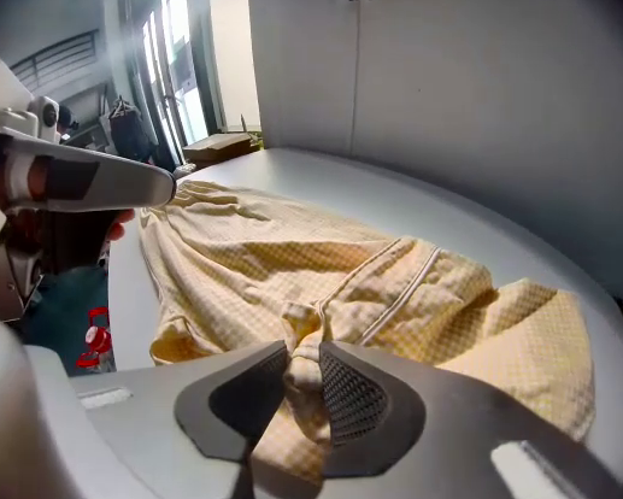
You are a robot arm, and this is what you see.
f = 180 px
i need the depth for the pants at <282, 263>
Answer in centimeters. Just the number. 19.2
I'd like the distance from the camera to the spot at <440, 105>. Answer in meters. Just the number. 0.315
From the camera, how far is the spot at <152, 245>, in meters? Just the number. 0.221
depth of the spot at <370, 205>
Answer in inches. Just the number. 12.2
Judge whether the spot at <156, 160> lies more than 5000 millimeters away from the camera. No.
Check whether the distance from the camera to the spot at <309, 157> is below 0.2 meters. No.
